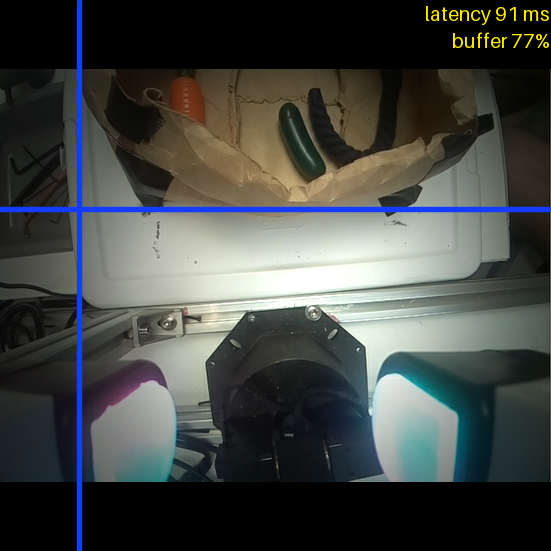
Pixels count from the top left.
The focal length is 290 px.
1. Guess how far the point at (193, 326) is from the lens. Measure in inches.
11.6
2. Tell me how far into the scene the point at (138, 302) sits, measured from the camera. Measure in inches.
11.3
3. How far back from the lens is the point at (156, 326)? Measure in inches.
11.3
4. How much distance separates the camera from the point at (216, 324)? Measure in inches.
11.6
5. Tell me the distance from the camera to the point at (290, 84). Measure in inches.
10.6
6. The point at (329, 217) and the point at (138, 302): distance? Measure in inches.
8.5
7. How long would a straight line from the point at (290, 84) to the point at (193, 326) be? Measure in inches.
10.3
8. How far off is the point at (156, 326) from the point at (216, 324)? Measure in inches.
2.4
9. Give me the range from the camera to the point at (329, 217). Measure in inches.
11.5
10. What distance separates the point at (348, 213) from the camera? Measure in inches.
11.5
